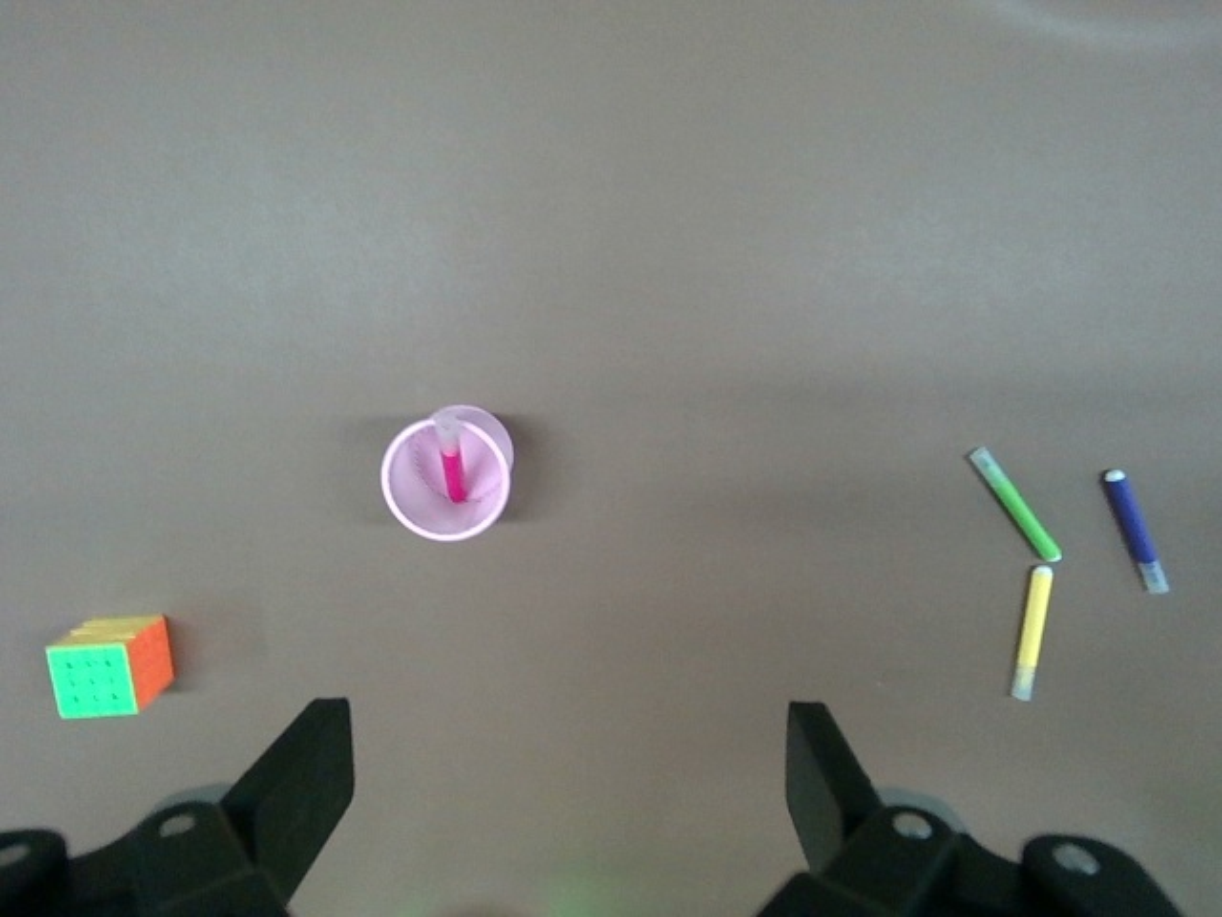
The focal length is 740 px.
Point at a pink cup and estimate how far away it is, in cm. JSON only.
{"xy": [413, 478], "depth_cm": 58.7}
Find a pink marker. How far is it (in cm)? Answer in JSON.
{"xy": [447, 425], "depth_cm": 50.8}
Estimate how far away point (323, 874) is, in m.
0.691
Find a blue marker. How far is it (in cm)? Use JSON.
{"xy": [1121, 497], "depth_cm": 66.1}
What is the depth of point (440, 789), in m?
0.681
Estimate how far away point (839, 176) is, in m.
0.597
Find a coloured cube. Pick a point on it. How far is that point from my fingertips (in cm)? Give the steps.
Where the fingertips would meet: at (570, 746), depth ≈ 16.4 cm
Coloured cube: at (111, 663), depth ≈ 57.5 cm
Ahead = object depth - fingertip depth = 57.5 - 16.4 = 41.1 cm
Right of the fingertips ≈ -38.6 cm
Down from the fingertips ≈ 9.3 cm
Straight-line distance = √(ahead² + right² + down²) = √(41.1² + (-38.6)² + 9.3²) = 57.1 cm
